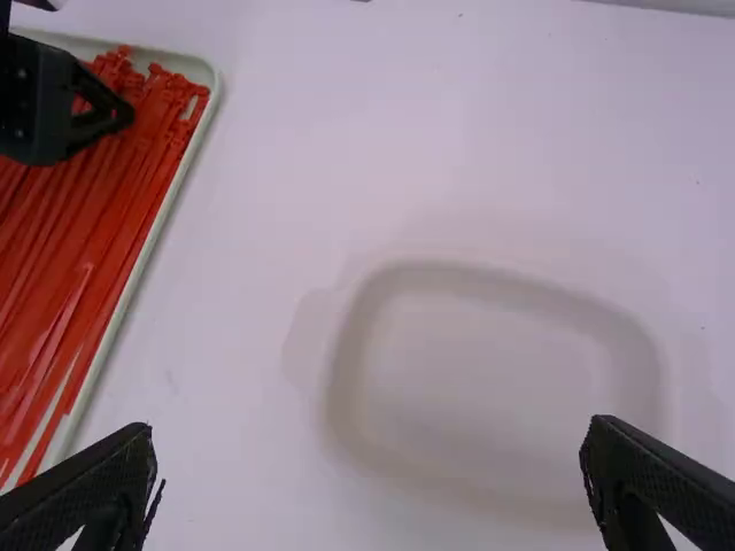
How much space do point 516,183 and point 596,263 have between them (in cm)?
8.0

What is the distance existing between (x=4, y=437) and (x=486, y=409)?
314 millimetres

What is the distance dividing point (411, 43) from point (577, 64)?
0.441 ft

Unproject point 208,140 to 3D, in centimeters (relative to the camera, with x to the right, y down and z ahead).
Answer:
(-12.8, -11.2, 35.8)

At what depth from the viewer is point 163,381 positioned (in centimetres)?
30.3

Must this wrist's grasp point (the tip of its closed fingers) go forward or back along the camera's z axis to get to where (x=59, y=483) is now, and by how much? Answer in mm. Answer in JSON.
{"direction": "back", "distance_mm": 27}

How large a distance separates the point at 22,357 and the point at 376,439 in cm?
24.8

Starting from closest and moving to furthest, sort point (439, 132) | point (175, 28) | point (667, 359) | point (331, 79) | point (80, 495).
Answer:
point (80, 495) → point (667, 359) → point (439, 132) → point (331, 79) → point (175, 28)

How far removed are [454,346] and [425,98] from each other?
19.8 centimetres

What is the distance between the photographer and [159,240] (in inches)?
13.16

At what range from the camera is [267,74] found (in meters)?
0.375

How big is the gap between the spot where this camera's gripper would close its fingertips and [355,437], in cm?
19.8

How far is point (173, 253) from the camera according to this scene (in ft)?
1.084

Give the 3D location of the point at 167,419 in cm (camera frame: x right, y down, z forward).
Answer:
(-13.3, 9.1, 29.5)

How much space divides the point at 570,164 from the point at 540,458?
20.7 cm

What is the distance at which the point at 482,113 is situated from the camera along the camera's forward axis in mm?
348

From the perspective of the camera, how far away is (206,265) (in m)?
0.326

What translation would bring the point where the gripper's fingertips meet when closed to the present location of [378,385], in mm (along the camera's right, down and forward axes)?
(5, 32, 196)

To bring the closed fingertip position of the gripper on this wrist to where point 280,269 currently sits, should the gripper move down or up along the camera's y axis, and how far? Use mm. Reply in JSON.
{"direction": "up", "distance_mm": 43}

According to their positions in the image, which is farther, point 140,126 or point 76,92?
point 140,126

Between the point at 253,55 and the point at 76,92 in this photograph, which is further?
the point at 253,55

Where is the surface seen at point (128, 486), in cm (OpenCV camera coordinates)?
(-4.6, 3.9, 8.4)

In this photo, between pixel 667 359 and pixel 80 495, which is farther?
pixel 667 359

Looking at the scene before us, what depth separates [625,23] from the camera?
36.5cm

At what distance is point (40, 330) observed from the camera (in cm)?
31.0

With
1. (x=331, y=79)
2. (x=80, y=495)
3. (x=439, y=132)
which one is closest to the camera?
(x=80, y=495)

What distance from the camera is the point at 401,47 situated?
374 millimetres
